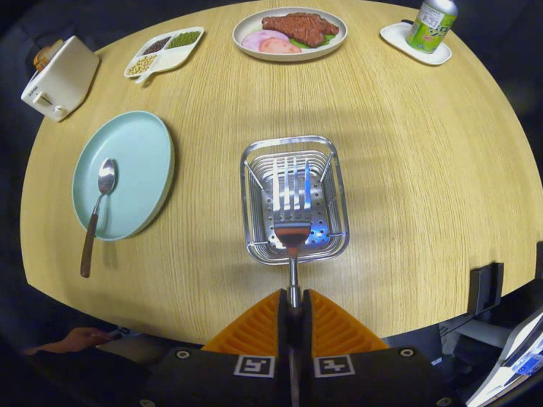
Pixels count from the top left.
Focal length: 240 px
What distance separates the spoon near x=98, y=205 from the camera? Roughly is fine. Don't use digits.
thirty-one centimetres
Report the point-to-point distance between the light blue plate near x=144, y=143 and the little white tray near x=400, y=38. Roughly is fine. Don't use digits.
fifty-one centimetres
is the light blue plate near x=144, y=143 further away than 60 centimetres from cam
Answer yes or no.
no
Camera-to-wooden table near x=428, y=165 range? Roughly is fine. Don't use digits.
twenty-six centimetres
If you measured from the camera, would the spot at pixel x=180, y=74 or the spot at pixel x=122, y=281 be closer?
the spot at pixel x=122, y=281
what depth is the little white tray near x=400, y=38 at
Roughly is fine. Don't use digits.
thirty centimetres
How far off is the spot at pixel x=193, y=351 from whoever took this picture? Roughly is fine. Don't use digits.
seven centimetres
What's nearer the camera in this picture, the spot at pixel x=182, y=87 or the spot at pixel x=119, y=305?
the spot at pixel x=119, y=305
